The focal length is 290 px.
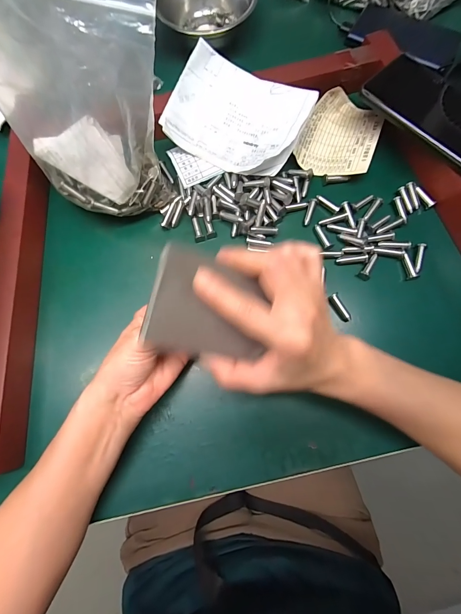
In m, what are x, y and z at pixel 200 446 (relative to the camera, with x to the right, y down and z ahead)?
(-0.028, 0.125, 0.268)

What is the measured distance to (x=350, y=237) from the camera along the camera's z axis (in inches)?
12.07

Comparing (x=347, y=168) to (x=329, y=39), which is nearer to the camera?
(x=347, y=168)

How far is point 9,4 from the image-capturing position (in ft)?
0.500

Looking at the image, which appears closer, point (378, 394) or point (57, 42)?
point (57, 42)

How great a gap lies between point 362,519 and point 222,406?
317 mm

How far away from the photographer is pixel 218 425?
0.272m

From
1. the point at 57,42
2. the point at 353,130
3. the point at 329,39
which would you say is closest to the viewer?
the point at 57,42

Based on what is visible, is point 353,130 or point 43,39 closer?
point 43,39

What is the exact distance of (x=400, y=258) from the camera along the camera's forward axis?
0.308 meters

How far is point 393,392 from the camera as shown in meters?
0.233

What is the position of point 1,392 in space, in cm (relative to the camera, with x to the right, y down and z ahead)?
(-19.7, 7.3, 24.4)

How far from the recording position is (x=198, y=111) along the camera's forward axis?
307mm

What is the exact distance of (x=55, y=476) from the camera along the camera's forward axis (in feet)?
0.722

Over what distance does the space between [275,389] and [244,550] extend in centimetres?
27.2

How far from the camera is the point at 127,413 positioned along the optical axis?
0.769ft

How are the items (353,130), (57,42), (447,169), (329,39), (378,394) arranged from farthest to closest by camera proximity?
(329,39)
(353,130)
(447,169)
(378,394)
(57,42)

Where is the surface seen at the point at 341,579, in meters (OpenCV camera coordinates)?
(0.115, 0.284, 0.328)

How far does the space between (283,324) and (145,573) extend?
16.45 inches

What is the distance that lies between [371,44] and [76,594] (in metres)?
0.764

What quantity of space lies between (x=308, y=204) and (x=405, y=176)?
4.42 inches

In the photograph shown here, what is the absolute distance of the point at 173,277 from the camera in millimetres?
188

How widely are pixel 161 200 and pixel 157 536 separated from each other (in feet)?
1.445
